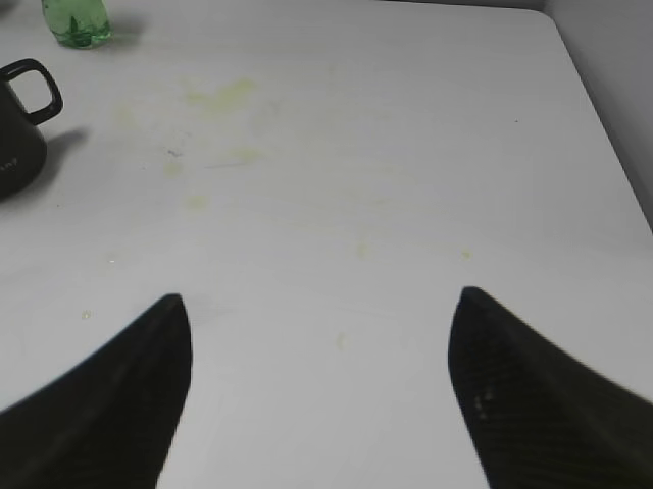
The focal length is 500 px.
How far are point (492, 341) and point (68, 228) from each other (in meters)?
0.37

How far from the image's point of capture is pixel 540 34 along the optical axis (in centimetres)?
59.4

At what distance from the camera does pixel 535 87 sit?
526 millimetres

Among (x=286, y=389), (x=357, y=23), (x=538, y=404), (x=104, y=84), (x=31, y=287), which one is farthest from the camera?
(x=357, y=23)

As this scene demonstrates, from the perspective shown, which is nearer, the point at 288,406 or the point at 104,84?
the point at 288,406

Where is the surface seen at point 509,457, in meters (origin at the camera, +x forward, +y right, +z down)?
(0.093, 0.033, 0.043)

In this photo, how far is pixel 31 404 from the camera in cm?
7.4

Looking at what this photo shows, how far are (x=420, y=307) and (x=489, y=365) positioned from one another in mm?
260

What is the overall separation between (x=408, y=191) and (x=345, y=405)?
19.1 cm

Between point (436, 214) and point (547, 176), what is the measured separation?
115mm

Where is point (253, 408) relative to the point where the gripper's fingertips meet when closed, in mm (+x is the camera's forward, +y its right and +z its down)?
(186, -45, 86)

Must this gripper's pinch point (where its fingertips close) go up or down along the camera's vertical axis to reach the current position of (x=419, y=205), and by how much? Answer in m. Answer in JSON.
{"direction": "up", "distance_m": 0.043}

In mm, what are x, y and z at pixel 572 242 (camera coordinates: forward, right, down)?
(398, 193, 13)

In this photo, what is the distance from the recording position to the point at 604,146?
0.47 meters

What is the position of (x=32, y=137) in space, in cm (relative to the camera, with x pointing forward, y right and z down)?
(40.3, -23.7, -7.1)

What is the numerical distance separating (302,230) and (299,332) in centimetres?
8.7

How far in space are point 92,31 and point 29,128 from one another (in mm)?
183

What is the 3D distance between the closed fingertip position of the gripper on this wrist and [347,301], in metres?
0.24

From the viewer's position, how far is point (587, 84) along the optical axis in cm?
56.0

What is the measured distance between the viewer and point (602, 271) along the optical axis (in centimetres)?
38.3

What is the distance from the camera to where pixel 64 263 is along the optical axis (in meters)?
0.36

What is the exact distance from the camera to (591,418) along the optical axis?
71 millimetres

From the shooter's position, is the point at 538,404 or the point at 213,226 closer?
the point at 538,404

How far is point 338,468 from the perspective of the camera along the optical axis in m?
0.29

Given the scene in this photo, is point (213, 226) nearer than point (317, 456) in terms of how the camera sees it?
No

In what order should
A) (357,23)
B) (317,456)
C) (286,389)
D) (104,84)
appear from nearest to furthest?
1. (317,456)
2. (286,389)
3. (104,84)
4. (357,23)

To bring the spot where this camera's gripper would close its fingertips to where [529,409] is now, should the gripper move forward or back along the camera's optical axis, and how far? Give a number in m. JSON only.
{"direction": "back", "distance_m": 0.036}
